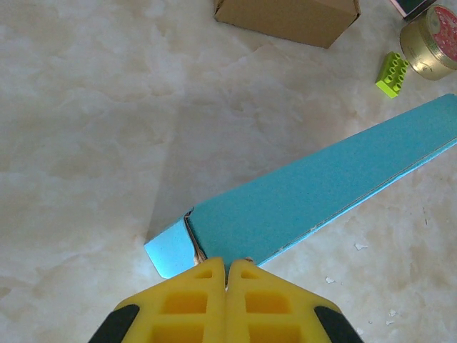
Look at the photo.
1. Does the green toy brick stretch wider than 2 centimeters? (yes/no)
Yes.
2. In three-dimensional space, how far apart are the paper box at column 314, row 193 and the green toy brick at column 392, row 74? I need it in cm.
roughly 33.0 centimeters
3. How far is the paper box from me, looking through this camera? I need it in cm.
Roughly 12.1 centimeters.
